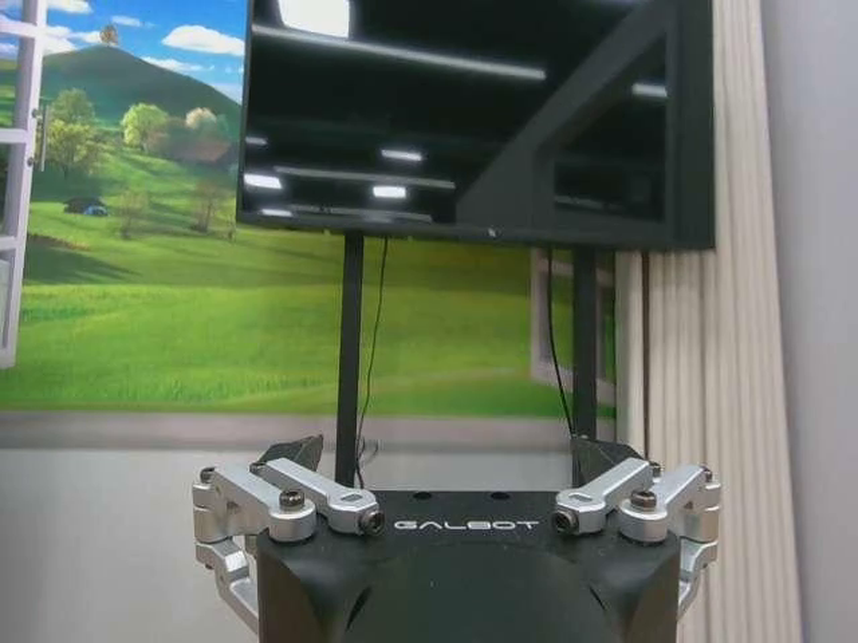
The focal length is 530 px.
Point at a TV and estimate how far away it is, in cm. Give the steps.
Pixel: (538, 121)
Endpoints: (244, 124), (712, 124)
Apparent size = 712 - 244 = 468 px
Actual size ≈ 93.8 cm
Distance from the camera = focal length * actual size / apparent size = 530 * 93.8 / 468 = 106.2 cm
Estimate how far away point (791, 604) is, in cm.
110.1
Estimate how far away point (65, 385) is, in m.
1.138
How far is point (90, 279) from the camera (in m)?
1.162
